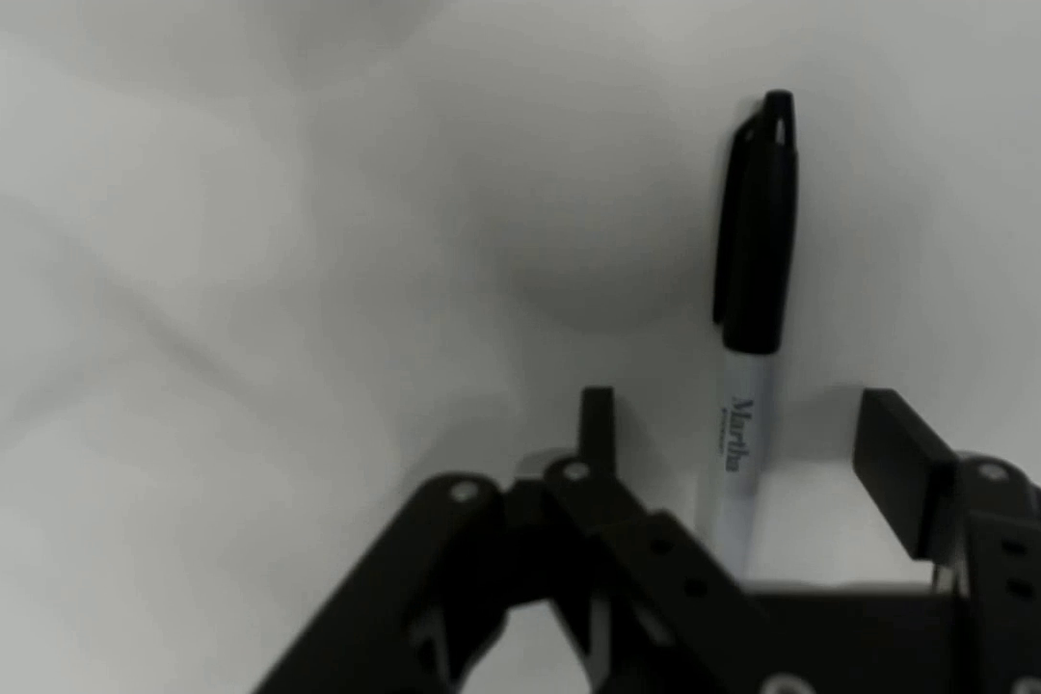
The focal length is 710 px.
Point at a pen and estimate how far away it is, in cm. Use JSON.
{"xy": [760, 176], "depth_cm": 14.8}
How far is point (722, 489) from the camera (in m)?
0.174
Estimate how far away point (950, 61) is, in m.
0.149
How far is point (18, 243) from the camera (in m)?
0.154
